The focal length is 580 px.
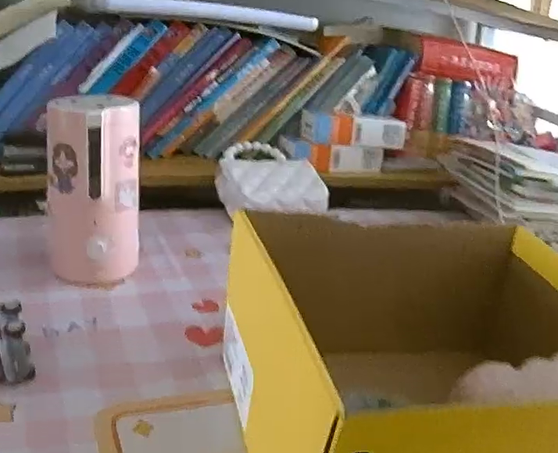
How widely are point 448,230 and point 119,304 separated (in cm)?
28.7

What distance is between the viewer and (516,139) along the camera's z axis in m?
0.960

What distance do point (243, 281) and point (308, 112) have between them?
0.509 metres

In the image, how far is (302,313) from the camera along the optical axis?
1.464ft

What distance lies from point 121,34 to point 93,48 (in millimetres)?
41

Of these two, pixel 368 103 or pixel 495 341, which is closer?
pixel 495 341

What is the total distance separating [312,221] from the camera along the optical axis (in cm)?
41.9

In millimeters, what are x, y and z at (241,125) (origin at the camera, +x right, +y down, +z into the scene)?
(-52, -146, 835)

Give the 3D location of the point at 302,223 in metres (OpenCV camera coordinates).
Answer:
(0.016, -0.002, 0.418)

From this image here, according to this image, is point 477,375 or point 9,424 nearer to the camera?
point 9,424

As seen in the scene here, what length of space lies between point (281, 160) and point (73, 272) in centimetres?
37.1

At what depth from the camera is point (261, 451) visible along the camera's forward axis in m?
0.317

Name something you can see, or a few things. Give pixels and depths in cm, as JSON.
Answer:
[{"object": "white quilted purse", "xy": [272, 181], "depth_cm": 72.3}, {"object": "pink plush toy", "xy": [526, 380], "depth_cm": 35.4}, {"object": "open yellow cardboard box", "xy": [487, 447], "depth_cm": 23.7}, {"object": "pink cylinder", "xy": [91, 189], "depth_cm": 48.9}]

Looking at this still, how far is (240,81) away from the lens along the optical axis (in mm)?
811

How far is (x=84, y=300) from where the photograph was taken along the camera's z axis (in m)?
0.499

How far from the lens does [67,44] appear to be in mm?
707

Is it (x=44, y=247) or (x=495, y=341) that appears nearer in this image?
(x=495, y=341)

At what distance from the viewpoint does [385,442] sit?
0.723ft
